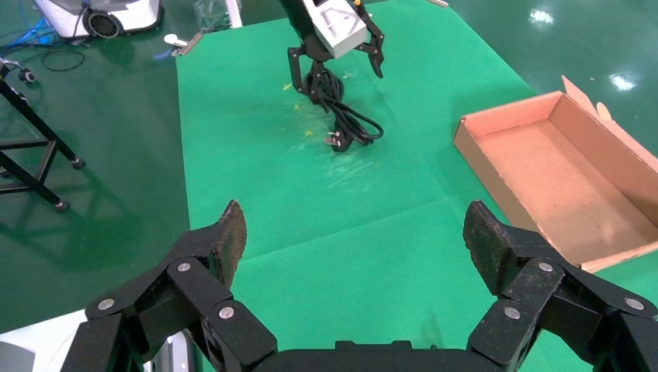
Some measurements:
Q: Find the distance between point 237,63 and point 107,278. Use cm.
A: Around 97.9 cm, point to point.
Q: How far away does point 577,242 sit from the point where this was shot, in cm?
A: It's about 41.2 cm away.
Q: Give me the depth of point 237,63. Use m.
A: It's about 0.634 m away.
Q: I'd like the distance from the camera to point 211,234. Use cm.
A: Point 211,234 sits about 11.9 cm away.
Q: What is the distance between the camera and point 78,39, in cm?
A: It's about 197.5 cm away.
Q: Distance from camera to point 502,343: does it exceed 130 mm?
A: no
